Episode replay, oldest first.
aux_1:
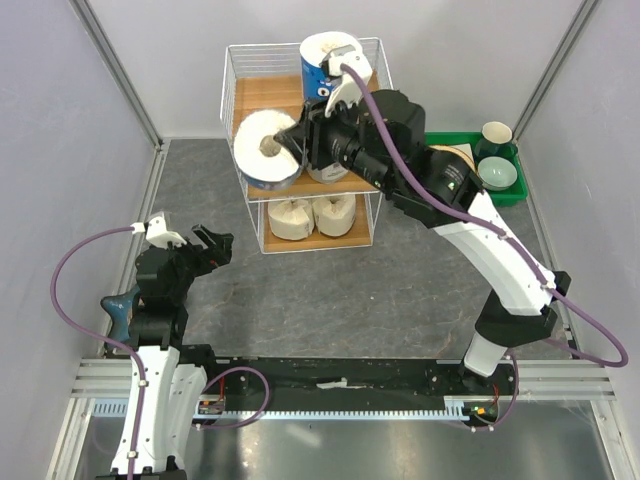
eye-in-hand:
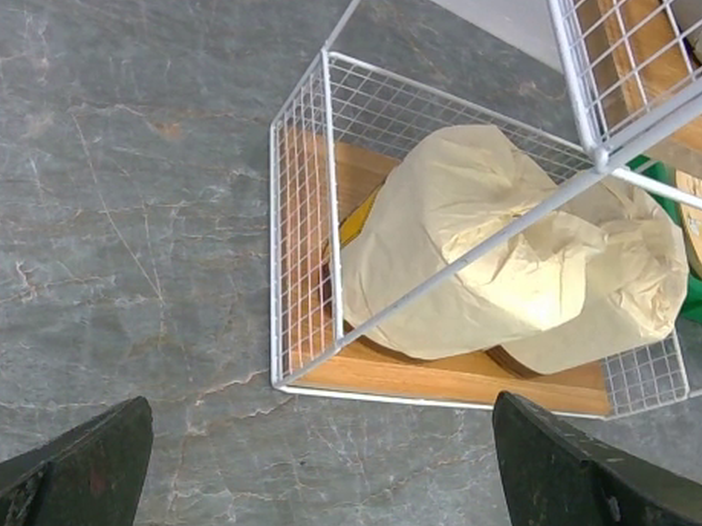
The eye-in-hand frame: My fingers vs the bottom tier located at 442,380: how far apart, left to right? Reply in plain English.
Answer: About 8.2 centimetres to the right.
